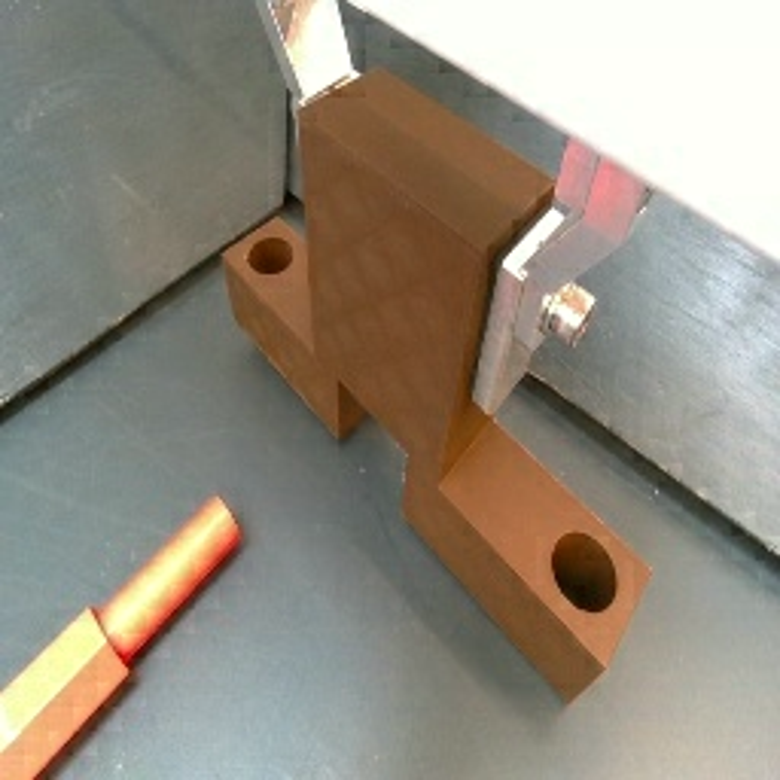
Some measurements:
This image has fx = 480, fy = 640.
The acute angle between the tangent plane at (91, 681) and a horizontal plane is 66°.
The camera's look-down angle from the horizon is 48°.
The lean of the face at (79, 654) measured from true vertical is 88°.
